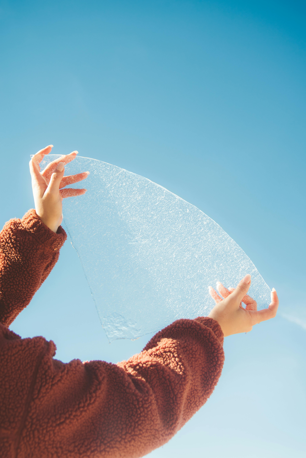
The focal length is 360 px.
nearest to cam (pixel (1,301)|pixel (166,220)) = pixel (1,301)
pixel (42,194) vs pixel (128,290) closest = pixel (42,194)
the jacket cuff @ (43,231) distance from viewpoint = 56 cm
